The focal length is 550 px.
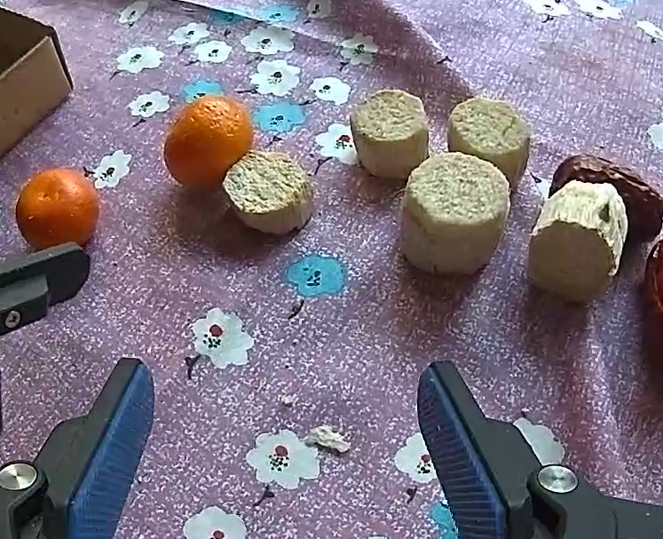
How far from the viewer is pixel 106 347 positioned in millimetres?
174

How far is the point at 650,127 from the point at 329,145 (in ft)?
0.484

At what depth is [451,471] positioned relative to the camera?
0.098 m

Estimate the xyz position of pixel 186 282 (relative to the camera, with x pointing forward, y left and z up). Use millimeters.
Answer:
(185, 50, -5)

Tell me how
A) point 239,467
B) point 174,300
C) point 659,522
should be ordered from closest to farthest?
1. point 659,522
2. point 239,467
3. point 174,300

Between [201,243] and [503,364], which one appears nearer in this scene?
[503,364]

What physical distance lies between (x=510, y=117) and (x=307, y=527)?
0.479 ft

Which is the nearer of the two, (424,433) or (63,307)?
(424,433)

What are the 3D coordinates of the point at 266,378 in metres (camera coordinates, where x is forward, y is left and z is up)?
(0.167, 0.020, -0.034)

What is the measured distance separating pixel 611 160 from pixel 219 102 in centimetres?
16.1

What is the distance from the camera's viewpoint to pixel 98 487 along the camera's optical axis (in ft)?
0.260

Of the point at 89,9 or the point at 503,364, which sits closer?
the point at 503,364

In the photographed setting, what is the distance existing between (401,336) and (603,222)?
0.073 meters

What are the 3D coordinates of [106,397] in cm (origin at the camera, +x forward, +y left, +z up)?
(9.9, 4.4, -2.6)

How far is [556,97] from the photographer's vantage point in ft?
0.731

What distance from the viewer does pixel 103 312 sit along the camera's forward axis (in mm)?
182

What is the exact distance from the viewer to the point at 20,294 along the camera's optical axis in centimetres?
13.1

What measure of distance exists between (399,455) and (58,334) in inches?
4.89

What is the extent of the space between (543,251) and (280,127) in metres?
0.121

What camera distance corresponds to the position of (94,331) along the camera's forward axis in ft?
0.583

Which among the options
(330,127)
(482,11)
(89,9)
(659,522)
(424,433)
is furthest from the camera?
(89,9)

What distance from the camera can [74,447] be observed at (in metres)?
0.083

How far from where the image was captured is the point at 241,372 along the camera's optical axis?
16.9cm
